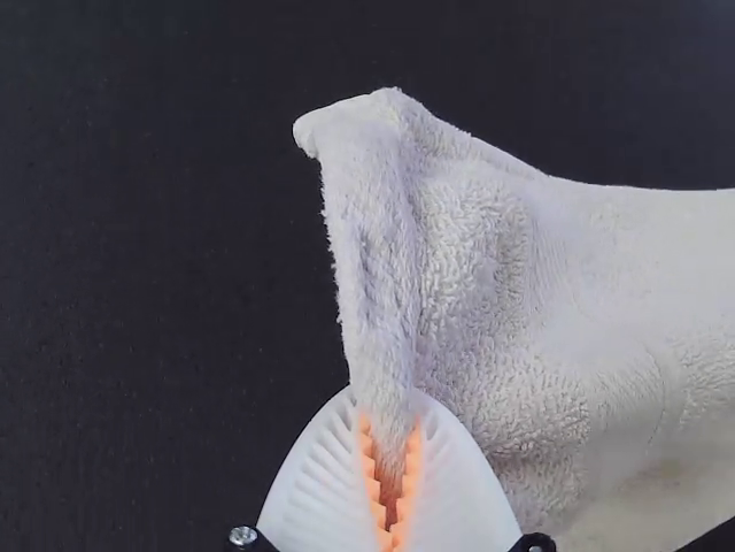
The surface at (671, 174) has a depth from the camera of 10.9 inches.
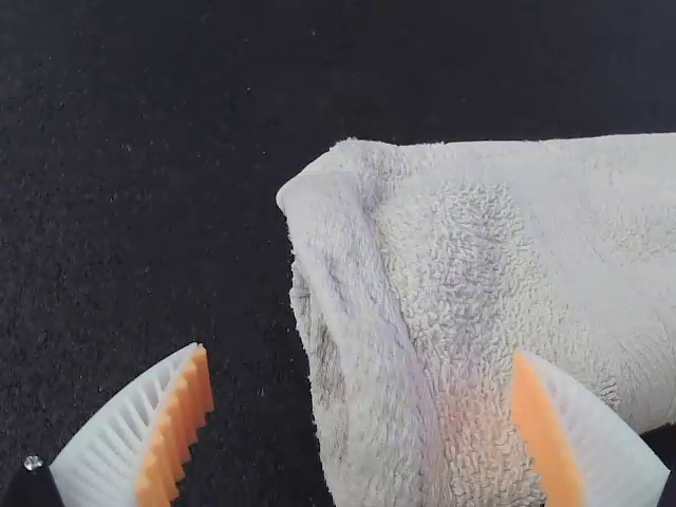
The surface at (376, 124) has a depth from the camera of 6.9 inches.
